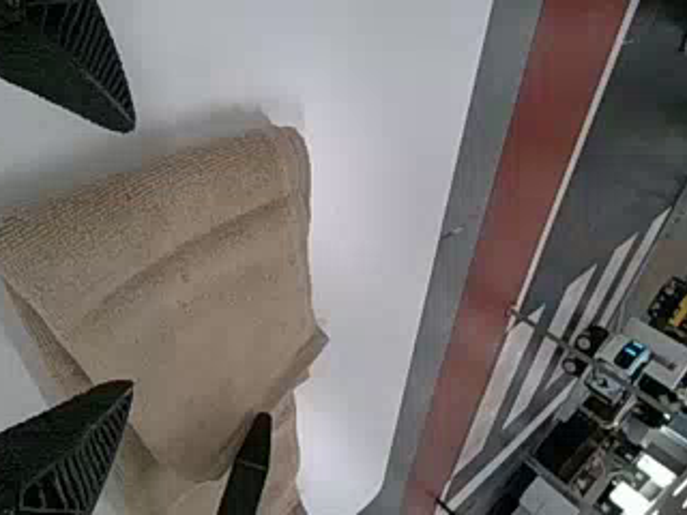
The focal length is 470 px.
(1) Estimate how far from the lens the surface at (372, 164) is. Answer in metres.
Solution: 0.38
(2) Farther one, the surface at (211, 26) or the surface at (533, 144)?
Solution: surface at (533, 144)
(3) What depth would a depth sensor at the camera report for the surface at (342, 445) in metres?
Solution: 0.62
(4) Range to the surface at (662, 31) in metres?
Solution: 2.84
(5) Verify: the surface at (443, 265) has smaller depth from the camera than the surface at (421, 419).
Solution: yep
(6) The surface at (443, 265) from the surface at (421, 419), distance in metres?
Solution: 1.55
